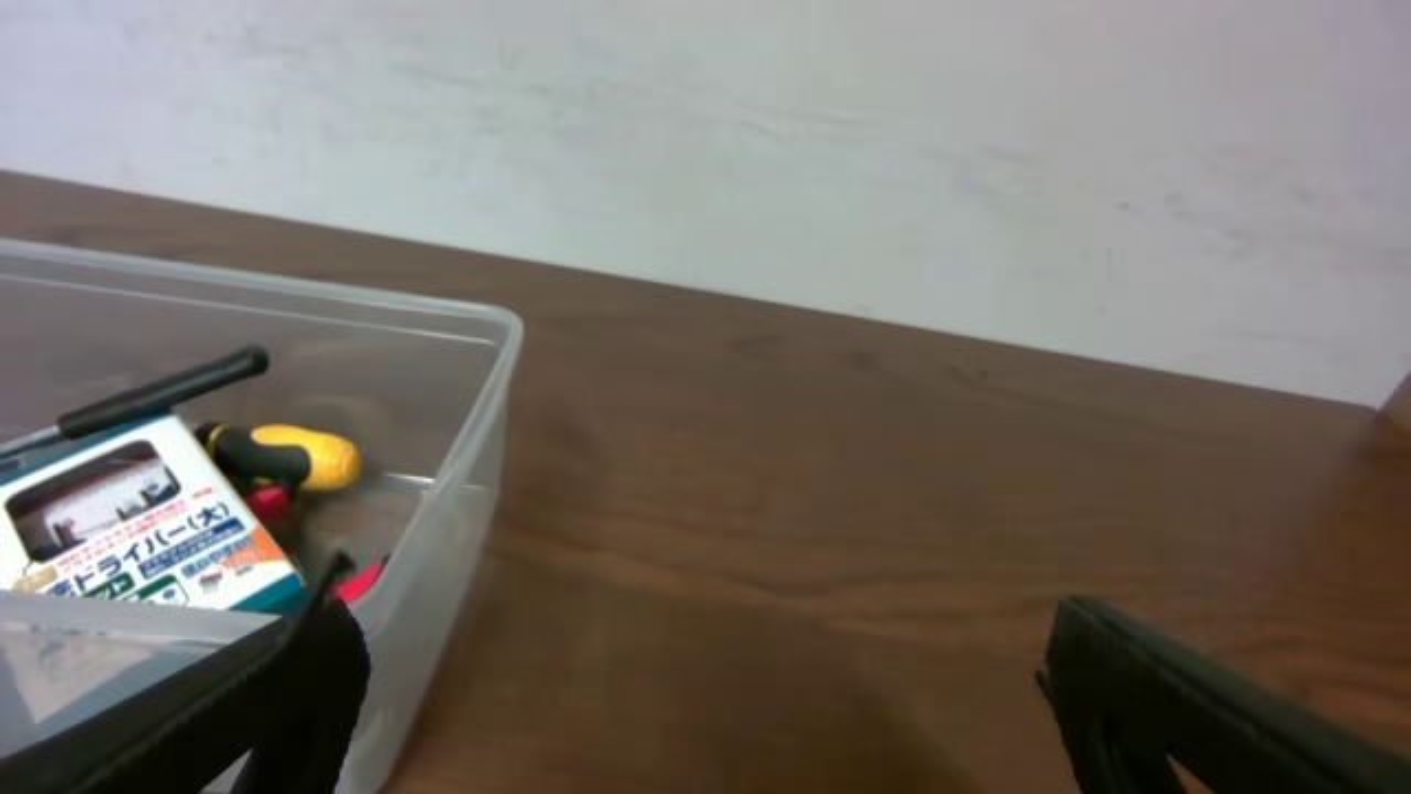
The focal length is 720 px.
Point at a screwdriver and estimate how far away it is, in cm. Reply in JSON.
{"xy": [287, 455], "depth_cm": 30.3}
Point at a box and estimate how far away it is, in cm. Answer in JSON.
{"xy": [389, 373], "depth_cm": 33.7}
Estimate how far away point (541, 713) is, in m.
0.270
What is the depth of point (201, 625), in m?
0.174
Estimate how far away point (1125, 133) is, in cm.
51.7
